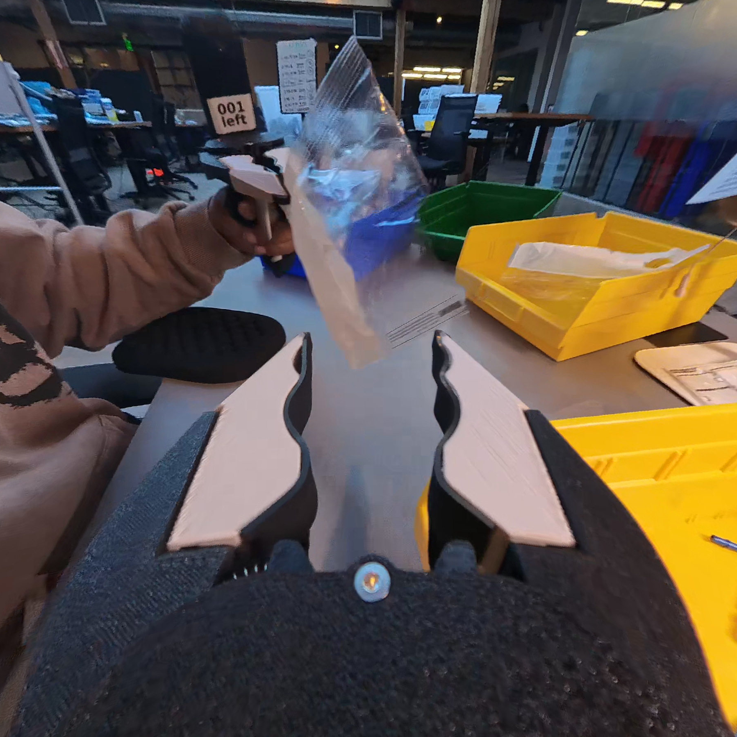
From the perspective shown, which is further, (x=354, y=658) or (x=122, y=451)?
(x=122, y=451)

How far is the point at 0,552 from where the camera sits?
17.0 cm

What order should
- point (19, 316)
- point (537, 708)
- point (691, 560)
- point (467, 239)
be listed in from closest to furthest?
point (537, 708) → point (691, 560) → point (19, 316) → point (467, 239)

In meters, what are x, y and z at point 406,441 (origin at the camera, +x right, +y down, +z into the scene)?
(0.033, 0.063, 0.286)

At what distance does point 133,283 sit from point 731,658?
1.830ft

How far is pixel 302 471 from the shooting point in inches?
2.93

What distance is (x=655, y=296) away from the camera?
358mm

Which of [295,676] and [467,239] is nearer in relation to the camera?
[295,676]

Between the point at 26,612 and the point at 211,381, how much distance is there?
20.4 cm

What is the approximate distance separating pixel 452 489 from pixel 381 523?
17.7cm

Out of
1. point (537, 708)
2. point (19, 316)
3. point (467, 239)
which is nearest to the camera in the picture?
point (537, 708)

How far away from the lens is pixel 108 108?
3.749m

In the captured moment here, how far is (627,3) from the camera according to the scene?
12.610ft

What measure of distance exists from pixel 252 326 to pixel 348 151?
0.276 m

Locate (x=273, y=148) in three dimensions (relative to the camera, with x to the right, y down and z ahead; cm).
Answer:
(-8.6, -20.2, 30.4)

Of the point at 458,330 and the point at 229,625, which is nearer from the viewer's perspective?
the point at 229,625

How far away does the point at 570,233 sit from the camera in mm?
525

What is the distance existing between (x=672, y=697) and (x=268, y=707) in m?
0.052

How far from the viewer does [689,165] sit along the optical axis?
3548 mm

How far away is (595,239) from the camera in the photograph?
0.548 meters

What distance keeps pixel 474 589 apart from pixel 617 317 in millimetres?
410

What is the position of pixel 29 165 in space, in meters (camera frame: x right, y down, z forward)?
(-2.778, -1.671, 2.785)

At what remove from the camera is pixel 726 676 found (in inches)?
6.30
